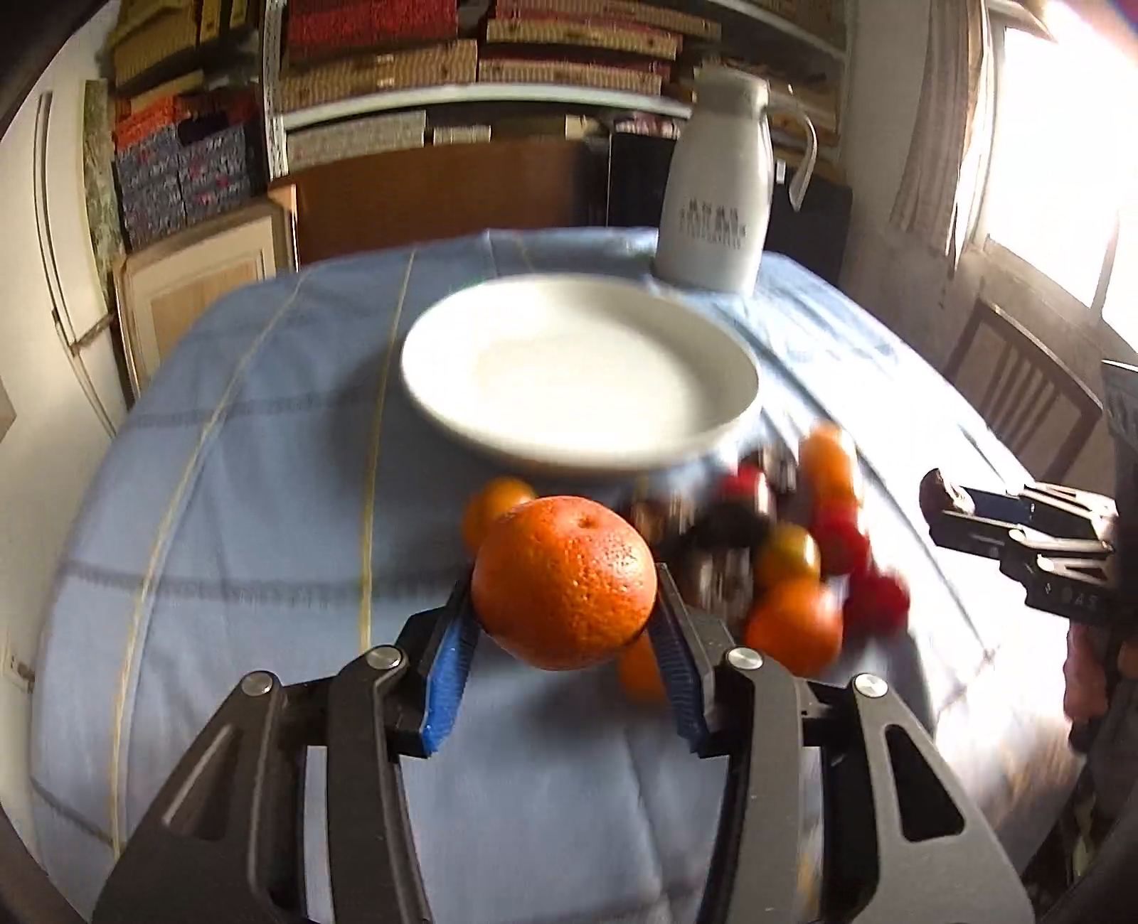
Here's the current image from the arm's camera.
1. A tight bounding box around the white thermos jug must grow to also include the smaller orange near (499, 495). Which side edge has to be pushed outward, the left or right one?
Left.
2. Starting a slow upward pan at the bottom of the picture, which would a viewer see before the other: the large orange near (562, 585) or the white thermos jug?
The large orange.
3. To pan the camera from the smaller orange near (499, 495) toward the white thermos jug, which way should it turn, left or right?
Right.
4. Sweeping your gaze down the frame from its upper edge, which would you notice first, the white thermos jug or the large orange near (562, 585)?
The white thermos jug.
